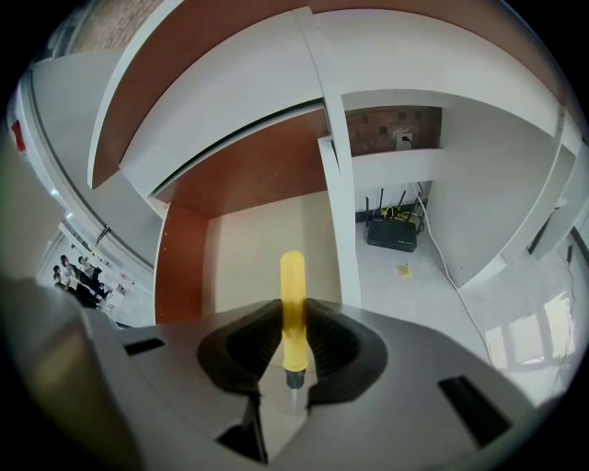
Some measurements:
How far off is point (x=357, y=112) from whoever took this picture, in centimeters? 40.9 centimeters.
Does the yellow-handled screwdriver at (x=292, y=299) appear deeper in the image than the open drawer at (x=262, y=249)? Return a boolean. False
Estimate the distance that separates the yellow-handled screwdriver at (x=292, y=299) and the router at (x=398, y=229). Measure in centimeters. 71.8 centimeters.
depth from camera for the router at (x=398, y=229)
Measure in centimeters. 59.8 centimeters.
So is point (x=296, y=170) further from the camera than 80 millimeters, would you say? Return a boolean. True
